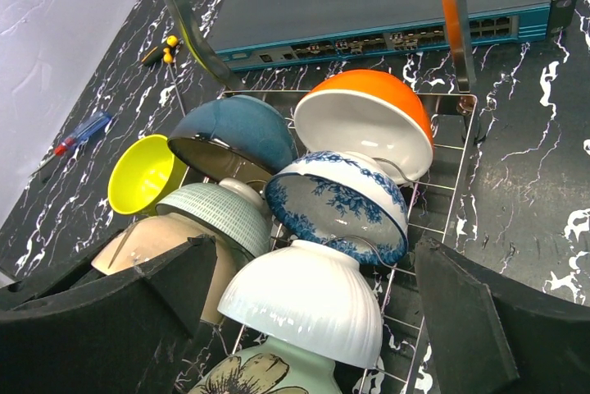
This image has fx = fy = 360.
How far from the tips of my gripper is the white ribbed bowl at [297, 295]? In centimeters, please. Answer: Approx. 8.0 centimeters.
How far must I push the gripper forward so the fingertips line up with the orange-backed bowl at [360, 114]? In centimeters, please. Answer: Approx. 14.6 centimeters.
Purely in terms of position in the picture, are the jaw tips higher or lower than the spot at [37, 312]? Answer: Higher.
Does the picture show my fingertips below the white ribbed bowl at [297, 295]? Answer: No.
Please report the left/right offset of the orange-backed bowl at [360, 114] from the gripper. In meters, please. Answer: Right: 0.033 meters.
